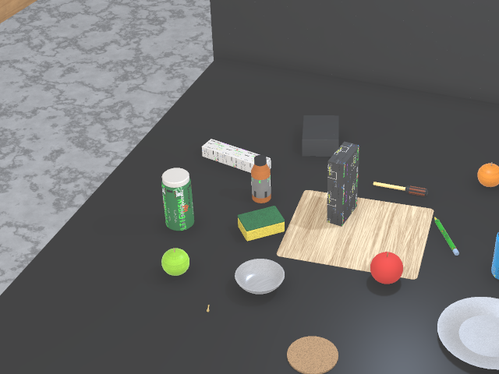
The distance between the camera and the bottle @ (260, 180) comes out to 7.4ft.
Measured from the camera, the farther of point (236, 147) and the coaster @ (313, 355) is point (236, 147).
The screwdriver @ (407, 188) sits 7.6ft from the camera.
The distance of the bottle @ (260, 180) from the screwdriver @ (407, 188) is about 1.2ft.
Measured from the camera, the closer of point (97, 60) and point (276, 265) is point (276, 265).
The estimated depth of the jar @ (178, 199) from the camera is 7.1ft.
From where the picture was taken, point (468, 282) is about 6.7ft away.
